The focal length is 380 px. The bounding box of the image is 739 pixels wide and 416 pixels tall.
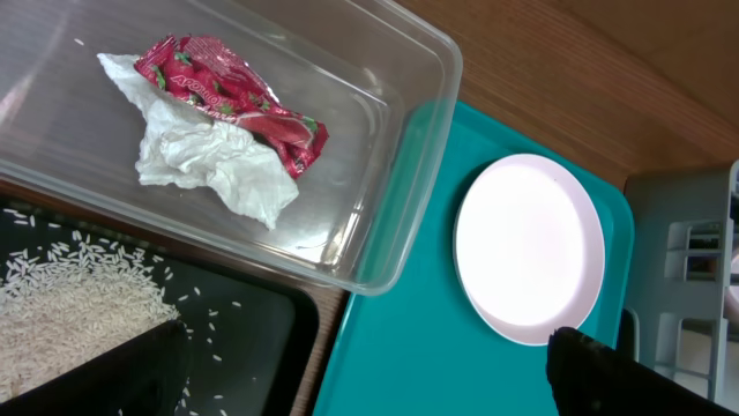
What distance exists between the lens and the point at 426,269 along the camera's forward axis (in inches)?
13.74

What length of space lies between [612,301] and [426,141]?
0.322 metres

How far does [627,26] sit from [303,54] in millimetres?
415

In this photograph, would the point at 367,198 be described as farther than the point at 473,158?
No

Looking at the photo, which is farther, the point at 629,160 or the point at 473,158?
the point at 629,160

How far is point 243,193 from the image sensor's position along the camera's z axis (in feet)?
0.903

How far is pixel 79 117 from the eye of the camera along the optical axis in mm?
265

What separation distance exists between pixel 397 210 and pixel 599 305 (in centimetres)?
30.6

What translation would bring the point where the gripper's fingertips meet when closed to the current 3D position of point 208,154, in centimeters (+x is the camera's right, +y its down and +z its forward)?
(-11.1, -7.2, 16.4)

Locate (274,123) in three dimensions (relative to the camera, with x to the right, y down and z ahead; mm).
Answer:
(-70, -63, 275)

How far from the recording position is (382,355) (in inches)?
12.76

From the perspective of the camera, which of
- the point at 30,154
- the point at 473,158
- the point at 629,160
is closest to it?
the point at 30,154

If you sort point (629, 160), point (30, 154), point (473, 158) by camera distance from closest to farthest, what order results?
point (30, 154)
point (473, 158)
point (629, 160)

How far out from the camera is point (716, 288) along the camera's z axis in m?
0.349

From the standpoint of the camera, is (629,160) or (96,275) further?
(629,160)

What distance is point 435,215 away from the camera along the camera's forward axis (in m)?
0.358

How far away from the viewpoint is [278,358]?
0.294 m

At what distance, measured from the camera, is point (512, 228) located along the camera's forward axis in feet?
1.262

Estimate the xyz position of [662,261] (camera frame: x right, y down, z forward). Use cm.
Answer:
(31.4, 5.6, 39.9)

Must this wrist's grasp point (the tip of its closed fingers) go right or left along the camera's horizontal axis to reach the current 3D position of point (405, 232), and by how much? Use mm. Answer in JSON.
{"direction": "right", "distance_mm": 23}

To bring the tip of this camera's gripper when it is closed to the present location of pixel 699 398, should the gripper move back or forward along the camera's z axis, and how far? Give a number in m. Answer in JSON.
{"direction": "back", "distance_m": 0.035}

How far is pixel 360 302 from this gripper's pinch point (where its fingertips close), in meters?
0.229

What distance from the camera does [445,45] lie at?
25.7 cm

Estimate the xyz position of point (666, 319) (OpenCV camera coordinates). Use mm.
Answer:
(301, 112, 376)

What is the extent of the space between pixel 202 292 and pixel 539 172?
0.341 metres

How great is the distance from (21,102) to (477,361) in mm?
418

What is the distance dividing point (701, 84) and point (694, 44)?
8.6 cm
